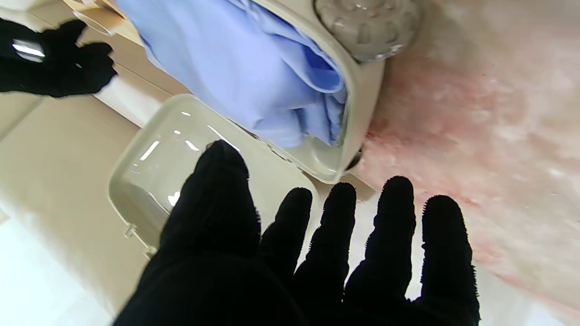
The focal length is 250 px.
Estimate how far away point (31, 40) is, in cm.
23.9
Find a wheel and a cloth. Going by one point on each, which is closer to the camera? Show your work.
Wheel: at (373, 25), depth ~ 12.4 cm
Cloth: at (244, 60), depth ~ 16.3 cm
Depths: 12.4 < 16.3
Closer to the camera: wheel
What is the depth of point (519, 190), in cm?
20.3
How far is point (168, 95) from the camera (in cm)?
44.5
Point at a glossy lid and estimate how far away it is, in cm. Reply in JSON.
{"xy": [156, 164], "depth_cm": 39.3}
